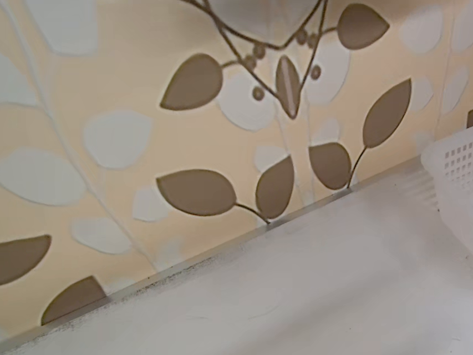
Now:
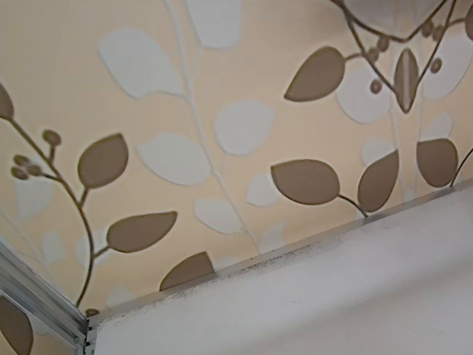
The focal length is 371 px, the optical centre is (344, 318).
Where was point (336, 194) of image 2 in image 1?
[233, 203]
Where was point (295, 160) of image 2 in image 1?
[183, 170]
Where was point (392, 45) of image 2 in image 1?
[269, 52]
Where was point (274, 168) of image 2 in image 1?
[160, 180]
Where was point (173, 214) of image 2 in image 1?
[45, 239]
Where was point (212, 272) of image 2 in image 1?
[103, 297]
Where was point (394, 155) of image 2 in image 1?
[287, 160]
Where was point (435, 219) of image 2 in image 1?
[335, 221]
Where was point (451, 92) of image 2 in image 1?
[334, 97]
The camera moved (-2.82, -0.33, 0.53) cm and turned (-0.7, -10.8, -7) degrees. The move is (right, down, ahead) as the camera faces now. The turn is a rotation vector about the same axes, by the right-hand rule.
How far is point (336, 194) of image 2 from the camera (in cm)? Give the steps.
Same point in image 1: (233, 203)
Lens distortion: small, but non-square pixels can throw off triangulation
Depth ≈ 60.4 cm
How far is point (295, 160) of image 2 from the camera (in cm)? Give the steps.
Same point in image 1: (183, 170)
Lens distortion: small, but non-square pixels can throw off triangulation
Depth ≈ 54.1 cm
